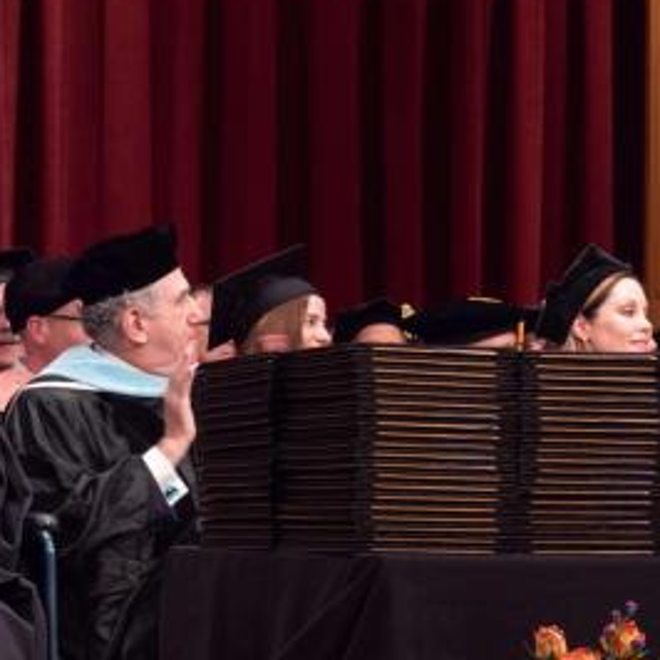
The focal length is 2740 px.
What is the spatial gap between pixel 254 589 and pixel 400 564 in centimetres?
45

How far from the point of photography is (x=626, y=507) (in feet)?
13.9

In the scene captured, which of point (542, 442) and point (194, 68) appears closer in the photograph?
point (542, 442)

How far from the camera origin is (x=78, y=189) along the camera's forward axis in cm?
923

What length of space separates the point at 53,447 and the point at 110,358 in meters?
0.26

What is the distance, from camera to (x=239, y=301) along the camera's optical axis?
6283 millimetres

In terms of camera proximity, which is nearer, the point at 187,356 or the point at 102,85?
the point at 187,356

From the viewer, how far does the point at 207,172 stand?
965 cm

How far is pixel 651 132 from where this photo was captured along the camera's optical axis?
32.6 feet

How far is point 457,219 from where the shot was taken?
9.88 meters

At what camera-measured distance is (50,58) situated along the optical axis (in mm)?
9140

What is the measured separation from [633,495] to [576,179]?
598 centimetres

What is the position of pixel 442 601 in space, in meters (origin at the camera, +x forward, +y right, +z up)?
(4.00, 0.16, -0.40)

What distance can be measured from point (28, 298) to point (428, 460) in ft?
9.63

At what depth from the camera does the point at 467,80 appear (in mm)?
9892

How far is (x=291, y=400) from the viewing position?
169 inches

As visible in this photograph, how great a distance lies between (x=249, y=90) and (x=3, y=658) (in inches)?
179

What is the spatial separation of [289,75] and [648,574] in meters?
5.76

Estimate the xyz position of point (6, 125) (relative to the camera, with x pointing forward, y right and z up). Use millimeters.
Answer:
(9039, -1071, 677)

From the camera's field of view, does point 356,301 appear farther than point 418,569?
Yes

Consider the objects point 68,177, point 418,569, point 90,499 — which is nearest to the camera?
point 418,569

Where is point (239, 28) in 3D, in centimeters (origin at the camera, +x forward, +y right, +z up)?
(955, -32, 105)

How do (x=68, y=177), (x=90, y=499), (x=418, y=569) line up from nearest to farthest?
(x=418, y=569) < (x=90, y=499) < (x=68, y=177)
